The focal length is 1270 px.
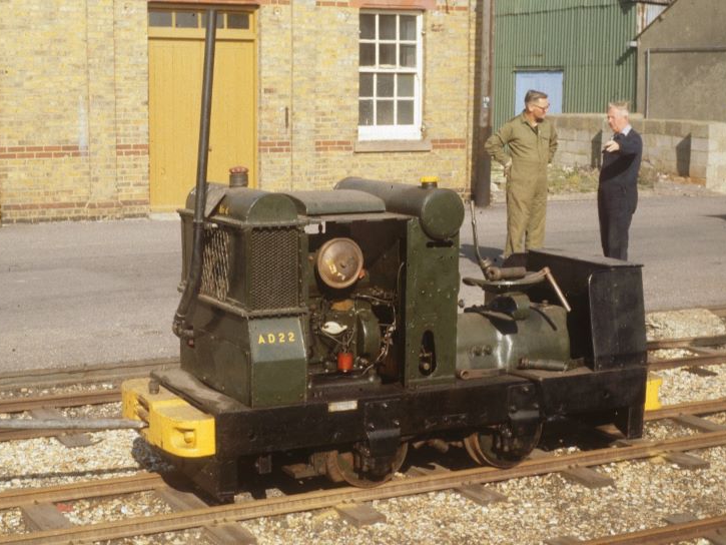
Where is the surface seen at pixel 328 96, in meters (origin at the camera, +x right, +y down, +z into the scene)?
(-0.51, -2.64, 19.14)

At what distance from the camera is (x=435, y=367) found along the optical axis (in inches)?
268

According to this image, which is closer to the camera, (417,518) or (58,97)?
(417,518)

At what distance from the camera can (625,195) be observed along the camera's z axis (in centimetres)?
1114

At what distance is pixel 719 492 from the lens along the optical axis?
717 centimetres

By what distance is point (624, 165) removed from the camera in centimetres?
1116

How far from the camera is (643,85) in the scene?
3029 centimetres

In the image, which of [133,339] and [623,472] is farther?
[133,339]

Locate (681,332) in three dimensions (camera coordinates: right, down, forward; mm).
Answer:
(2919, 546, 11649)

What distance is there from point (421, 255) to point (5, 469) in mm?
2756

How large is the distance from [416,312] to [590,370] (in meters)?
1.27

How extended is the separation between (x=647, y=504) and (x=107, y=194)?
40.5 ft

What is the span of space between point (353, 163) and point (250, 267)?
13.3 meters

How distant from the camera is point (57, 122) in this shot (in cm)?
1740

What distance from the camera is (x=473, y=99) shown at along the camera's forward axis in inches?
803

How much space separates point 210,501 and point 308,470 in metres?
0.54

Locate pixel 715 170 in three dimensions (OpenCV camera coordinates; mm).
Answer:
(6878, -1983, 24793)

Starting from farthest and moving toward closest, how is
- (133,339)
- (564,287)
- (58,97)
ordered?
1. (58,97)
2. (133,339)
3. (564,287)

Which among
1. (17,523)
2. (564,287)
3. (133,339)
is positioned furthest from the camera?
(133,339)

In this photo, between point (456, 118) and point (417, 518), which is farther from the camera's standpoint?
point (456, 118)

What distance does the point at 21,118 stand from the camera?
56.3 feet

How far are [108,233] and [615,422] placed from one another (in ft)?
34.0

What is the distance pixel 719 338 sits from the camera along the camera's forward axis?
11.3m
